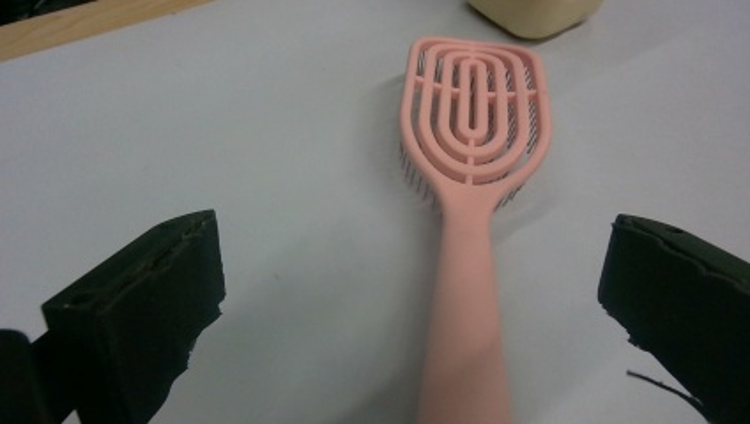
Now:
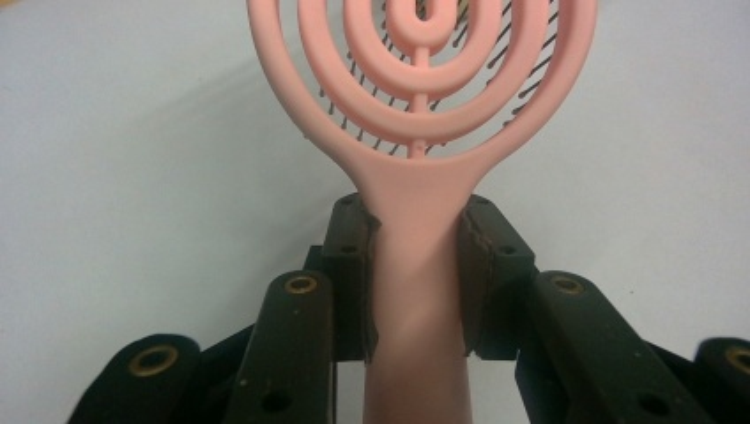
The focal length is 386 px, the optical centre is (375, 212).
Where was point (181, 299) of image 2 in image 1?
[305, 219]
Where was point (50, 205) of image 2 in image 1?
[207, 145]
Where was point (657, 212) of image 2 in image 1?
[716, 199]
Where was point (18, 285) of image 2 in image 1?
[183, 196]
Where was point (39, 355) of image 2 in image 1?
hidden
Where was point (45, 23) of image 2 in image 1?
[208, 24]
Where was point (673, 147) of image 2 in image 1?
[731, 150]
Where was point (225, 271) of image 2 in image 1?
[341, 203]
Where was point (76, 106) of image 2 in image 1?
[229, 80]
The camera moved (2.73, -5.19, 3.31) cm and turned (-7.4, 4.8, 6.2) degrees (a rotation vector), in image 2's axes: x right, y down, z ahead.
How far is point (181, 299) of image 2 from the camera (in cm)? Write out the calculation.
Same point in image 1: (305, 219)
Lens distortion: small
Corrected for the turn = (305, 219) rotated by (7.4, -4.8, -6.2) degrees = (269, 178)
Shift in y = 178 - 299 = -121 px
Pixels from centre = 178 - 212 = -34 px
Depth = (focal length * move down - pixels from centre * move ahead) / shift = (386 * (-5.19) - (-34) * 3.31) / (-121) = (-2003.34 - (-112.54)) / (-121) = -1890.8 / (-121) = 15.6 cm
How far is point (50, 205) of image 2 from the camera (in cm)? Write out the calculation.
Same point in image 1: (207, 145)
Lens distortion: small
Corrected for the turn = (207, 145) rotated by (7.4, -4.8, -6.2) degrees = (152, 110)
Shift in x = 152 - 50 = 102 px
Pixels from centre = 152 - 375 = -223 px
Depth = (focal length * move right - pixels from centre * move ahead) / shift = (386 * 2.73 - (-223) * 3.31) / 102 = (1053.78 - (-738.13)) / 102 = 1791.91 / 102 = 17.6 cm
